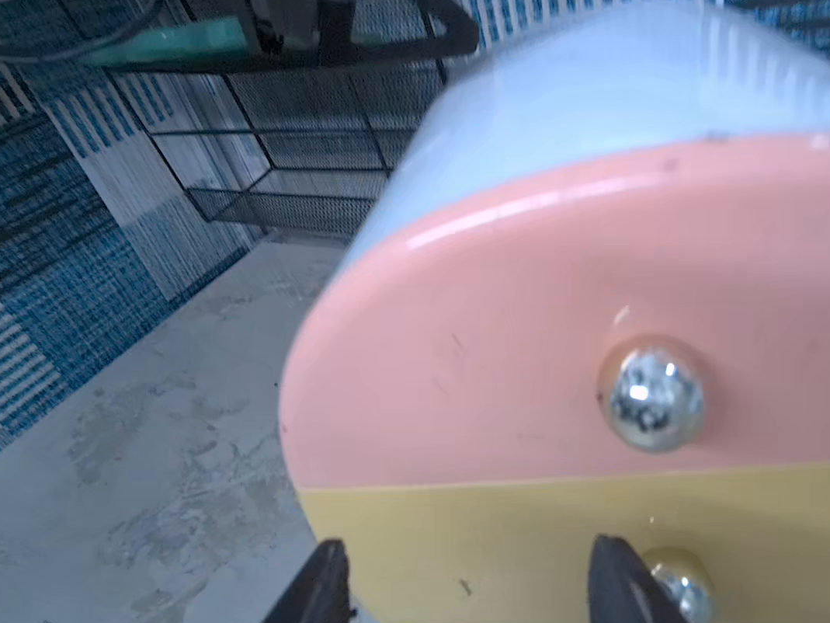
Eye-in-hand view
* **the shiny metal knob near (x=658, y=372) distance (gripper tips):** 47 millimeters
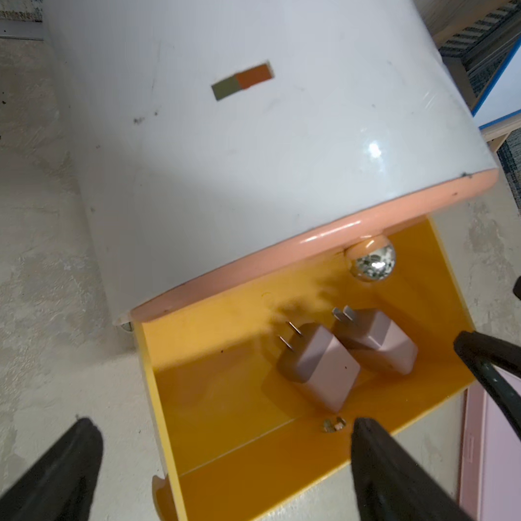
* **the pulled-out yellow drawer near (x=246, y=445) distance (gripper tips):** 149 millimeters
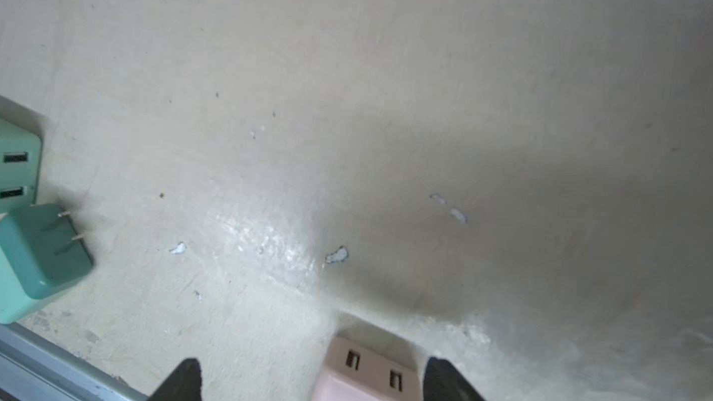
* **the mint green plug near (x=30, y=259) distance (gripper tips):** 151 millimeters
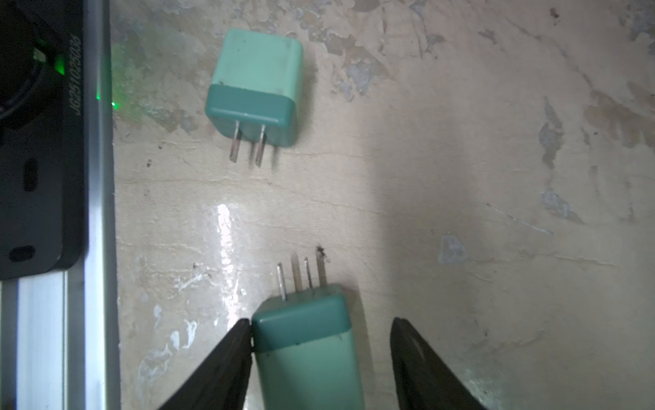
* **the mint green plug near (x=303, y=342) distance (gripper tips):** 9 millimeters
